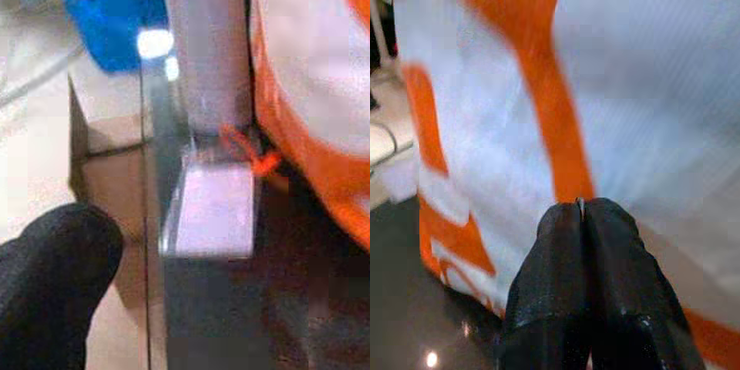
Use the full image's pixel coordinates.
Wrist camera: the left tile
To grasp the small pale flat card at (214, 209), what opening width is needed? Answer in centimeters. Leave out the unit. 5.4
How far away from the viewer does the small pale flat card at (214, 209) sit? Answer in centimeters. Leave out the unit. 37.9
